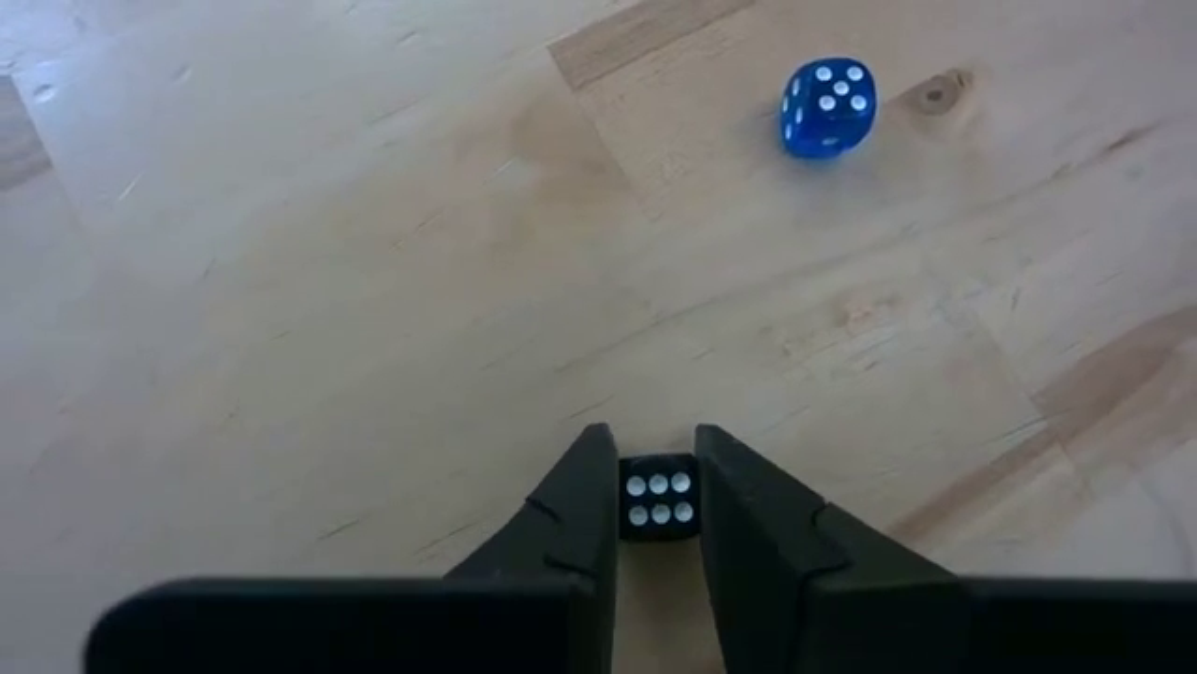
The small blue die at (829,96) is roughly 1.7cm across.
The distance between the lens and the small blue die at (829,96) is 11.0cm.
